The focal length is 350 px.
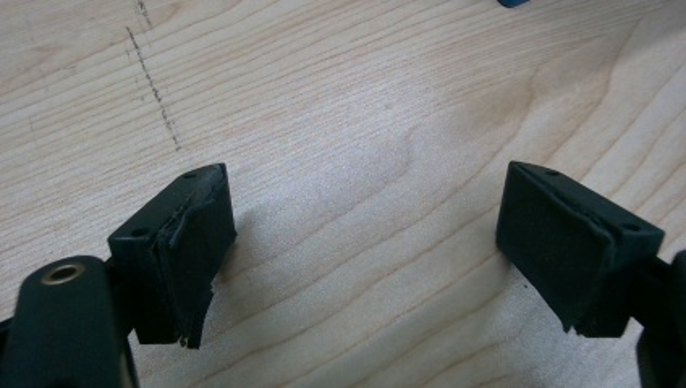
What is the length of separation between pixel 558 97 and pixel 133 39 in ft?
0.531

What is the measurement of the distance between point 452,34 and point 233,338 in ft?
0.434

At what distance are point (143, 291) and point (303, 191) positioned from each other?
0.056 m

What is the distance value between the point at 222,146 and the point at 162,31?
0.062 metres

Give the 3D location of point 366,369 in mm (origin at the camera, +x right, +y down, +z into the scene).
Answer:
(6, 45, 89)

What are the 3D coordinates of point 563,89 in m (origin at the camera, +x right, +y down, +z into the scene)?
(0.080, -0.038, 0.126)

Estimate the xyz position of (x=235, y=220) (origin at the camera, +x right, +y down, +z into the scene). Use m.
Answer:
(-0.032, 0.008, 0.106)

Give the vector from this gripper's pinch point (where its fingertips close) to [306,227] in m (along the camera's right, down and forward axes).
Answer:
(-0.016, 0.014, -0.003)

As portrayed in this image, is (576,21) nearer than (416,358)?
No

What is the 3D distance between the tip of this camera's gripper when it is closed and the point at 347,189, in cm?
0.5

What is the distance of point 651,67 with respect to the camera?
0.429ft

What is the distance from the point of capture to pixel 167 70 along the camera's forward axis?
0.130 meters

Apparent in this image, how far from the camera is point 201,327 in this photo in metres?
0.091

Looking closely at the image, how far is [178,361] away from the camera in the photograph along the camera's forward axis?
0.294 ft

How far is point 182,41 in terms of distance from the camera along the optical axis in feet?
0.447

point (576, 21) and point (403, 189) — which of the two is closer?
point (403, 189)

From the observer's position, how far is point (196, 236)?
0.073 meters

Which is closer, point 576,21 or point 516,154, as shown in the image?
point 516,154

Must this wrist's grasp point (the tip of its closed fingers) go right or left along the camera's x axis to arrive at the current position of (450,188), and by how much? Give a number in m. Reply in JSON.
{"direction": "right", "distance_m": 0.029}

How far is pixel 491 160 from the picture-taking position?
11.4cm

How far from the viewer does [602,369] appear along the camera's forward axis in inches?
3.51

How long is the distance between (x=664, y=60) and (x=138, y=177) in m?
0.193

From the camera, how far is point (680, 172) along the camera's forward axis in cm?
11.3

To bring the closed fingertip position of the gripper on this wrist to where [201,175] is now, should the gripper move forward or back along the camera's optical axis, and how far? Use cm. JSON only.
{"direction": "back", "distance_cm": 2.4}

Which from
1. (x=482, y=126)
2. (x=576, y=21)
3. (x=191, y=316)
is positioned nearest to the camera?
(x=191, y=316)

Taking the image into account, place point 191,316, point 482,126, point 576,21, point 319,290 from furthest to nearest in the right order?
point 576,21
point 482,126
point 319,290
point 191,316

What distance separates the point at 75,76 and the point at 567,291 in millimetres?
167
